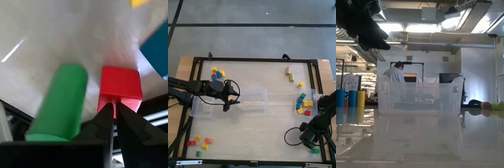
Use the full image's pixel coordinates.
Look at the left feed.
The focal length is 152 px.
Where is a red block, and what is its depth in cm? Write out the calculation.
Position in the image: (121, 86)
Edges: (100, 91), (142, 95)
Size in the image = √((142 − 100)² + (95 − 91)²) = 42 px
Physical size ≈ 3.0 cm
Distance = focal length × physical size / size in the image = 152 × 3.0 / 42 = 10.9 cm
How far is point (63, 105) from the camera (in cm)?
10.5
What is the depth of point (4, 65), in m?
0.139
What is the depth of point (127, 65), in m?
0.126
